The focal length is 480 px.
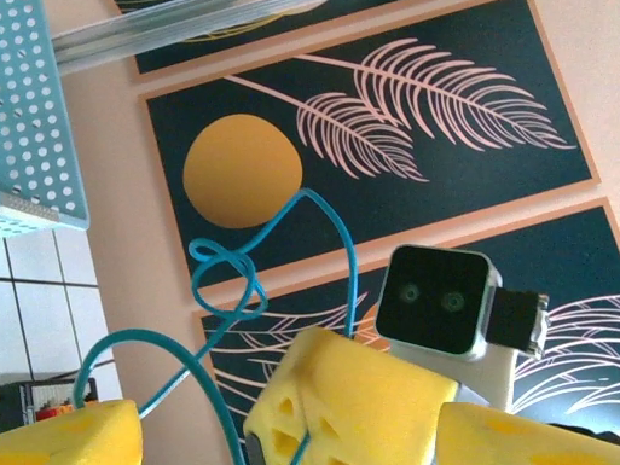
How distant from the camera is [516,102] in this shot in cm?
74.1

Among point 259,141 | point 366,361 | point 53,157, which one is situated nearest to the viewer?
point 366,361

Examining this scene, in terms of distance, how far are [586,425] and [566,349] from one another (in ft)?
0.349

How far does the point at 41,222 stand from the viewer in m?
0.373

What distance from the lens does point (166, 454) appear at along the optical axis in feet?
2.143

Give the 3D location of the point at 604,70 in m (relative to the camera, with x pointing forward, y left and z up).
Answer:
(0.750, -0.441, 0.243)

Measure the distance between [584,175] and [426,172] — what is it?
230mm

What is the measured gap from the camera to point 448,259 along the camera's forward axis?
196mm

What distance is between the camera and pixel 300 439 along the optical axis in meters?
0.116

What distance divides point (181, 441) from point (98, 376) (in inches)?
7.15

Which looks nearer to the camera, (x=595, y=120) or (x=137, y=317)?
(x=137, y=317)

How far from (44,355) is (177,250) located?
279 mm

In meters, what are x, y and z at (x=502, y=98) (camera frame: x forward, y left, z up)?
(0.742, -0.288, 0.201)

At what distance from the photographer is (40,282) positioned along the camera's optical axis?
1.568 feet

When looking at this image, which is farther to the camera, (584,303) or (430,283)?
(584,303)

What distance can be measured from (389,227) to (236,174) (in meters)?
0.243

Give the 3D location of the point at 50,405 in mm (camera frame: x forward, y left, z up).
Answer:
(404, 231, -154)

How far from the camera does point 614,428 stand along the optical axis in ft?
2.207

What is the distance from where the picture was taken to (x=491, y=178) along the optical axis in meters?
0.724

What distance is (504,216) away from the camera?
71.6 cm

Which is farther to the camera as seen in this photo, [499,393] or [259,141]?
[259,141]

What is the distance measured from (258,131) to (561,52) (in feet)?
1.557

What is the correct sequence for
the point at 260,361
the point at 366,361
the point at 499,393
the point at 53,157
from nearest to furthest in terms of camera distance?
the point at 366,361 → the point at 499,393 → the point at 53,157 → the point at 260,361
